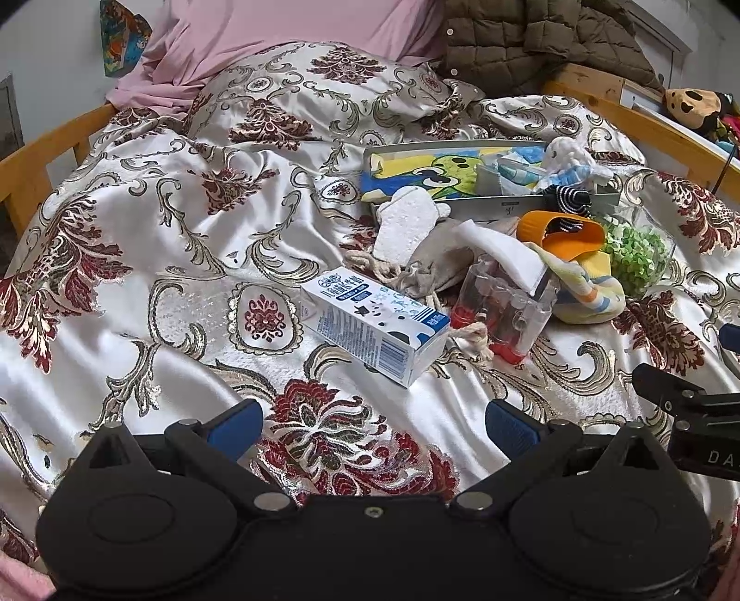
Prompt: Can the camera see the bedspread right now? Answer in JSON.
Response: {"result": true}

Prompt: Which is nearer to us in this shot, the spot at pixel (429, 541) or the spot at pixel (606, 102)? Answer in JSON.
Response: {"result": "spot at pixel (429, 541)"}

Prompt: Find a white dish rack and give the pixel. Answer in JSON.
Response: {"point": null}

Prompt: Tell me how far into the scene the spot at pixel (625, 326) sits, measured from the camera. Measure in millimeters. Answer in JSON.
Response: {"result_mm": 284}

